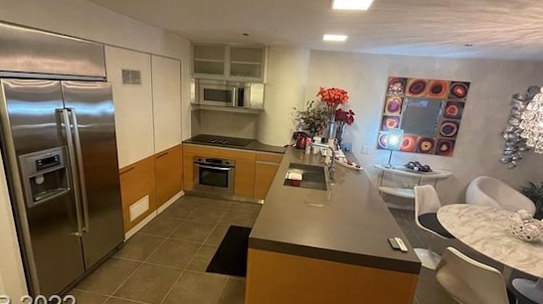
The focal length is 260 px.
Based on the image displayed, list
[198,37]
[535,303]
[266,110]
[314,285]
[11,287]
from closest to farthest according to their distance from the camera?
[314,285]
[11,287]
[535,303]
[198,37]
[266,110]

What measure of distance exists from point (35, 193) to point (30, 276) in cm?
61

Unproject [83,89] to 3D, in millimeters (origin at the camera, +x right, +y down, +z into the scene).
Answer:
(-1479, -490, 2080)

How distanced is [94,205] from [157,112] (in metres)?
1.34

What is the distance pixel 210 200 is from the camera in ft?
13.6

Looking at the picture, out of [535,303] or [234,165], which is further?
[234,165]

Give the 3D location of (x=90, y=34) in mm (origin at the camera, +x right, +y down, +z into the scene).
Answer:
(-1490, -970, 2164)

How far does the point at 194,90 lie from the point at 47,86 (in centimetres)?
230

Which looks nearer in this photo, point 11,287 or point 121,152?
point 11,287

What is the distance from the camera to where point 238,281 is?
8.14 feet

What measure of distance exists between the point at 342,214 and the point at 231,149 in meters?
2.41

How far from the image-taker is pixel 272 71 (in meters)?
3.89

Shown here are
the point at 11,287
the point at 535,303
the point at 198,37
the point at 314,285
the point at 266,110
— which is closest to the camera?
the point at 314,285

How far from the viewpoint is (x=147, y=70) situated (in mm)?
2977

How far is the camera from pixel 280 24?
235 cm

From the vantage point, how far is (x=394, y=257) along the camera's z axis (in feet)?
4.35

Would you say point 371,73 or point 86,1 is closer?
point 86,1

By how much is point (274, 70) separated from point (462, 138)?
116 inches

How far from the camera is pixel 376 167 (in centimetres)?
400

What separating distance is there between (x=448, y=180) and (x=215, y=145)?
11.7ft

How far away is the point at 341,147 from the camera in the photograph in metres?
4.05

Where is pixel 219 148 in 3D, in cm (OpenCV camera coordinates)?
(-77, -6, 393)

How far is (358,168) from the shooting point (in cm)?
285
